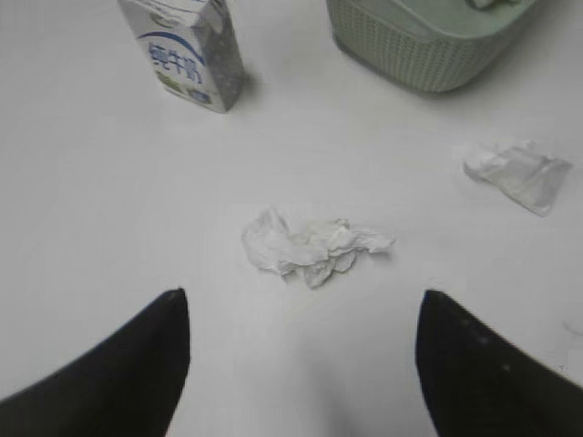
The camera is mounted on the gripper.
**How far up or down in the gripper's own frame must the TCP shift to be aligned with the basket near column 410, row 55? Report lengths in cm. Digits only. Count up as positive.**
5.7

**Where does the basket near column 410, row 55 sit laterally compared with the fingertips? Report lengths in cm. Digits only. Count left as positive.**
-7.8

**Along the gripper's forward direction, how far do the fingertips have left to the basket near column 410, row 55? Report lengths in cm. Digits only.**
22.7

